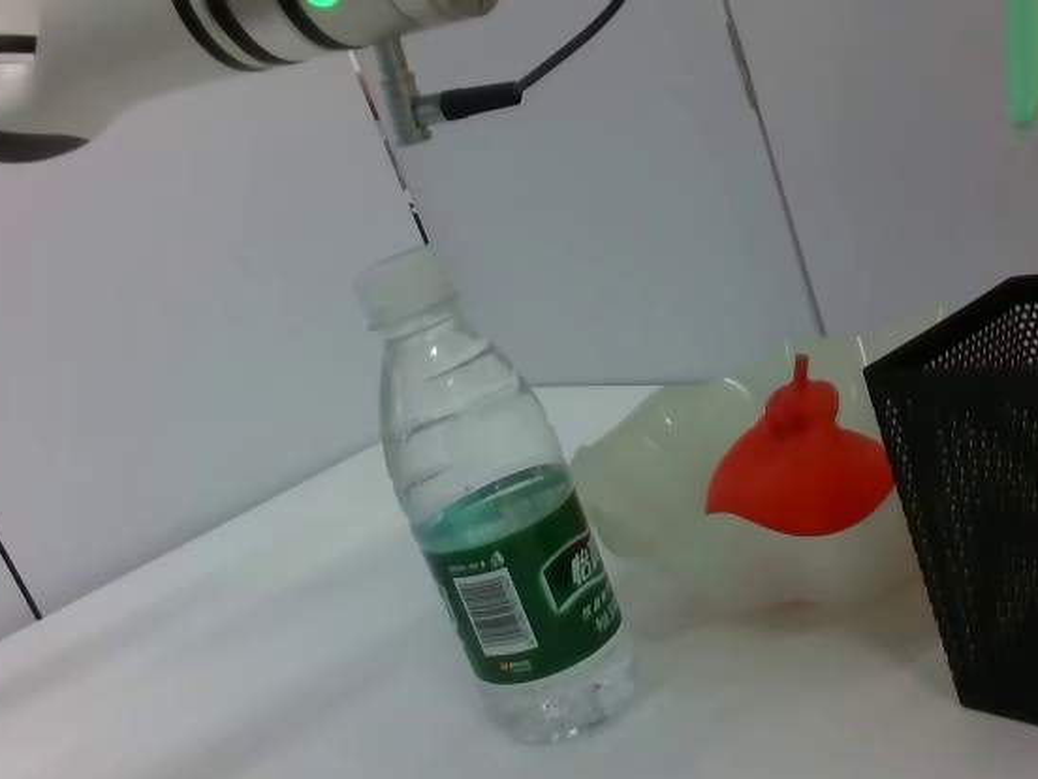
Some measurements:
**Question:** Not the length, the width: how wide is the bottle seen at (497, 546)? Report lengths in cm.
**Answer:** About 5.8 cm

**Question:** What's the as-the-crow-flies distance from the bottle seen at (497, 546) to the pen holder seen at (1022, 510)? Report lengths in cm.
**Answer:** About 16.5 cm

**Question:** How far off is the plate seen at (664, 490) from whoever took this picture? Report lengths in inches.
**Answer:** About 20.6 in

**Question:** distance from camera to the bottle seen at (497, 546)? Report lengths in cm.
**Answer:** About 38.4 cm

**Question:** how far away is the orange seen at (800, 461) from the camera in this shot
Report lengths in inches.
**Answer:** About 16.9 in

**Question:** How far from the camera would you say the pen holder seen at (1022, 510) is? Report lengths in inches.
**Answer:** About 11.5 in

